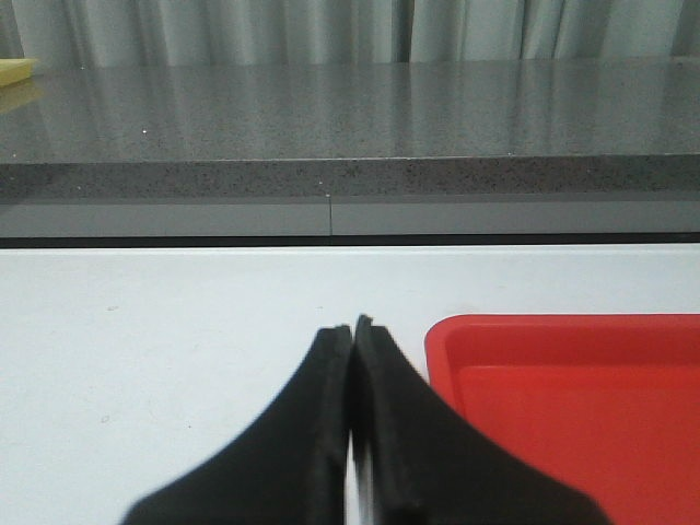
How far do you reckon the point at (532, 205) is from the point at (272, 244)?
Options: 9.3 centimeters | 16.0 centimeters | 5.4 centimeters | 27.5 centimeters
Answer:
27.5 centimeters
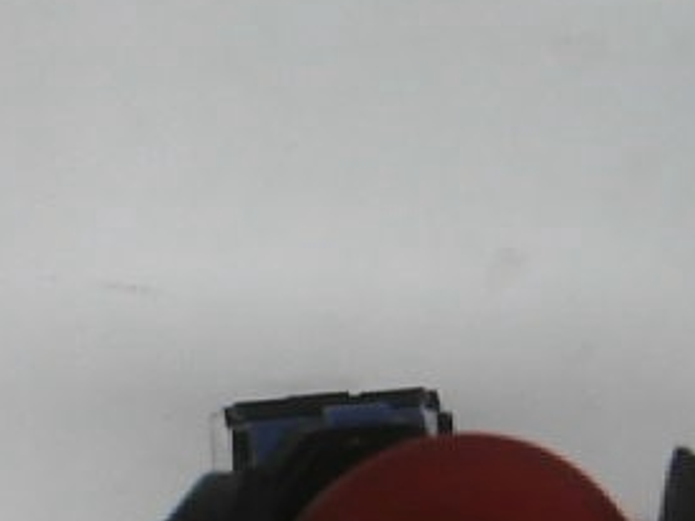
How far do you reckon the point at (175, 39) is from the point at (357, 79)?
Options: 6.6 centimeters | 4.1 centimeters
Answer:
4.1 centimeters
